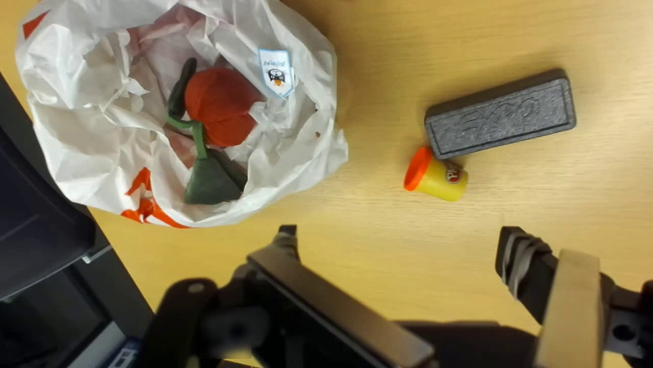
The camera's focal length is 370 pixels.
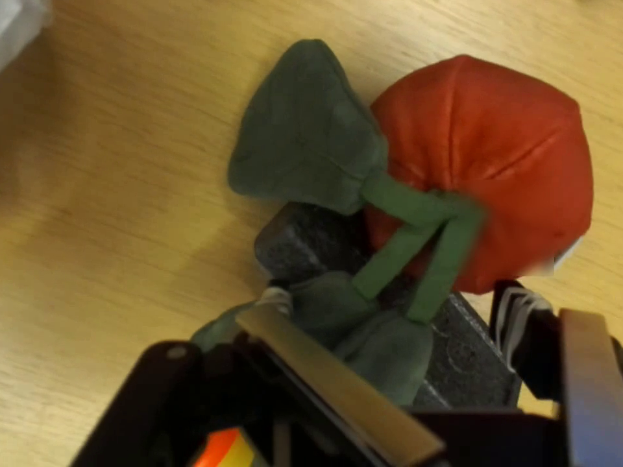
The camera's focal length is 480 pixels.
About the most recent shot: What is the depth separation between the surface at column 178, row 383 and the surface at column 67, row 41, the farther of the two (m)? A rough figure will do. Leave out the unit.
0.09
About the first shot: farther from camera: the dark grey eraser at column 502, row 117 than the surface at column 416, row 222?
no
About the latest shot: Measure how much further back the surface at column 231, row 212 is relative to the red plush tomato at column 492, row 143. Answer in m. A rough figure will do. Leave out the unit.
0.08
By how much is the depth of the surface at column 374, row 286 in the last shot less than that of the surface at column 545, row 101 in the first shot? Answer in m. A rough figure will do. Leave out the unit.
0.19
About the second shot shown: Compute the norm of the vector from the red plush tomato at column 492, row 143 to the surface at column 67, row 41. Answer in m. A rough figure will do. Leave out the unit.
0.17
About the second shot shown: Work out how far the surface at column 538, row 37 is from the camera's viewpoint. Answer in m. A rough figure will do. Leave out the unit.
0.21
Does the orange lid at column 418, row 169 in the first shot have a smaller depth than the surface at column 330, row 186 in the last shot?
no
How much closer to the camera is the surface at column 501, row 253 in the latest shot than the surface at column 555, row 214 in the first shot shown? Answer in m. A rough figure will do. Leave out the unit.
0.28
